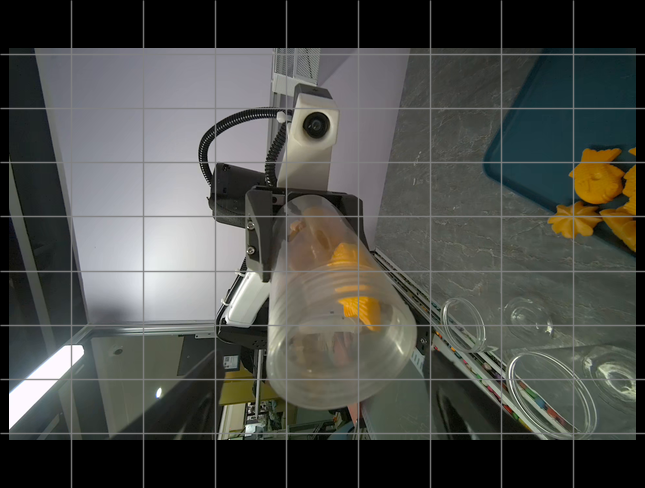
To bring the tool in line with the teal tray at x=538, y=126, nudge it right.
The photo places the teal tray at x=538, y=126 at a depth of 313 mm.
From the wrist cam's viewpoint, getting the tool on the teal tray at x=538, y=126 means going up.
